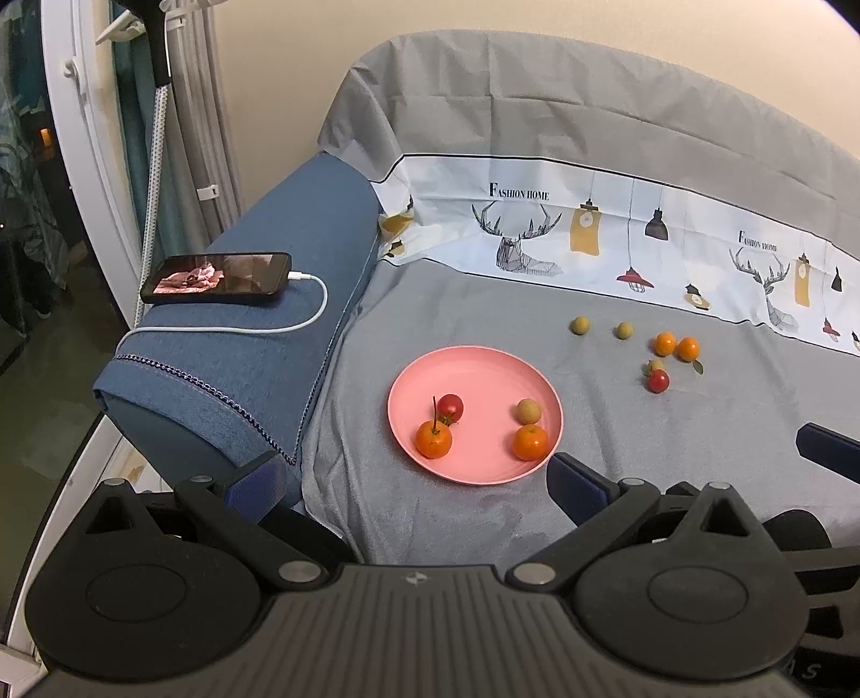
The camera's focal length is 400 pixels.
<question>In a left-to-right scan of the image, is the orange fruit @ (664, 342) met before or after the midpoint?
(a) before
(b) after</question>
<answer>b</answer>
<question>To move the cherry tomato @ (658, 381) farther from the middle of the picture, which way would it have to go, left or right?
(a) right
(b) left</question>
<answer>a</answer>
